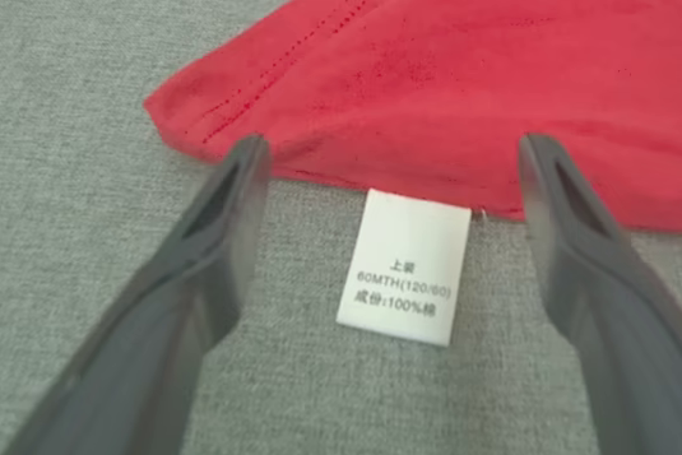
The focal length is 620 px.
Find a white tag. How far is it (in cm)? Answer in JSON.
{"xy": [400, 292], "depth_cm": 14.6}
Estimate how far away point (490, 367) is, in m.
0.14
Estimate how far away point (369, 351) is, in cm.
13.8
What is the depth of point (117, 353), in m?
0.07
